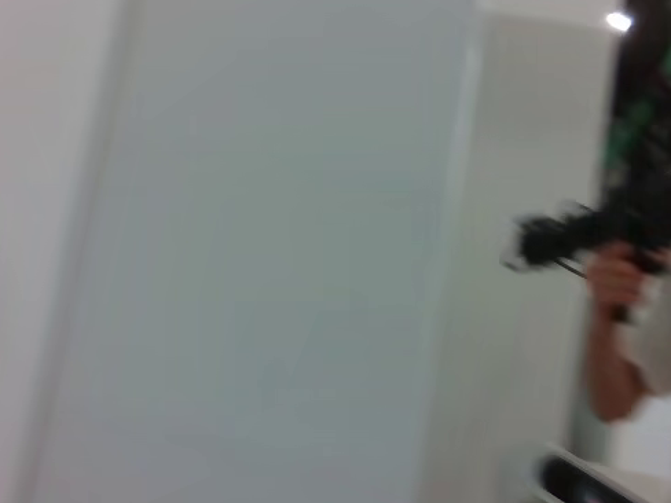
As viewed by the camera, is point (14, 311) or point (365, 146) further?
point (365, 146)

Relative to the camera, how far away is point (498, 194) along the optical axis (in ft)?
6.432

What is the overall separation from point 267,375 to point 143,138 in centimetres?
29.7

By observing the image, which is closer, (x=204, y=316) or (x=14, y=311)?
(x=14, y=311)

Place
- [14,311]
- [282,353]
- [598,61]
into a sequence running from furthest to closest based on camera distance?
[598,61], [282,353], [14,311]

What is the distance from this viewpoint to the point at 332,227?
896mm

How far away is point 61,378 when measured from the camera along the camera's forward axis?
86.8 cm

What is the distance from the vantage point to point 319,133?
0.918m

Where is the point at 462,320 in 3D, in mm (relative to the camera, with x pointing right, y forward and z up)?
(289, 1906, -158)

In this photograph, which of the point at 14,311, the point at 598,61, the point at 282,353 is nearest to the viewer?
the point at 14,311

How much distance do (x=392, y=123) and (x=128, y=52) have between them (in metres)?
0.308

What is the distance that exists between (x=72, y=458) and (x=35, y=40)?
1.355ft

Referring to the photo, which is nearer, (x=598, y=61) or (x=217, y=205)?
(x=217, y=205)

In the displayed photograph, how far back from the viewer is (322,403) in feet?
2.812

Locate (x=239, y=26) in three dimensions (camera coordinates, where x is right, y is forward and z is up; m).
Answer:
(-0.107, 0.949, 0.252)

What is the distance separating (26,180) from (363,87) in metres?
0.371

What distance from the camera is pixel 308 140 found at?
36.10 inches

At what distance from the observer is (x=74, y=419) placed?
2.821ft

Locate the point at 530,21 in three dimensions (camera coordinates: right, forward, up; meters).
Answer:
(0.461, 2.039, 0.547)

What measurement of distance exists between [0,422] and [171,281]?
0.726 feet

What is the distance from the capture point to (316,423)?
85.3 cm

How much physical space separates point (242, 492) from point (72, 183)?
0.362 m

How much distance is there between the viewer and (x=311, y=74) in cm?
93.3
